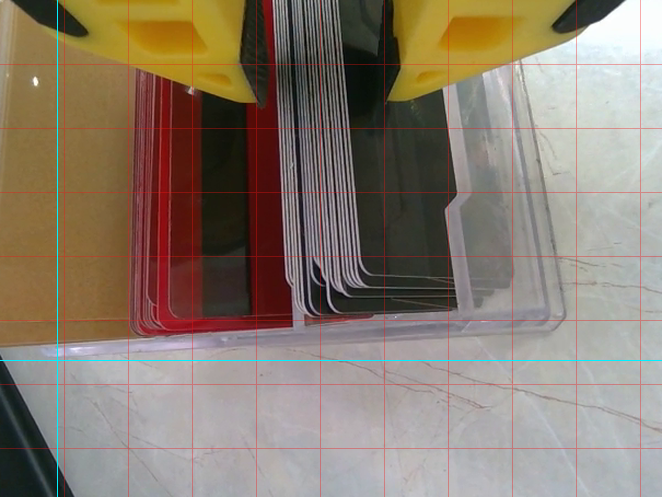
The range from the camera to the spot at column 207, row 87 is 79 mm.
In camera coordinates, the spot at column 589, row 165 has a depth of 115 mm.
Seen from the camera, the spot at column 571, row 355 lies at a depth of 111 mm.
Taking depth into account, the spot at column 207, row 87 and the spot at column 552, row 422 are 114 mm apart.
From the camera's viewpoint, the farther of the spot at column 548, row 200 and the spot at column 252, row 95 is the spot at column 548, row 200.
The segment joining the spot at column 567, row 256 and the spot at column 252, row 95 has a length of 90 mm.
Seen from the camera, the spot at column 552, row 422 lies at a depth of 111 mm.
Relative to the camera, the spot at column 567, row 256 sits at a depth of 114 mm.
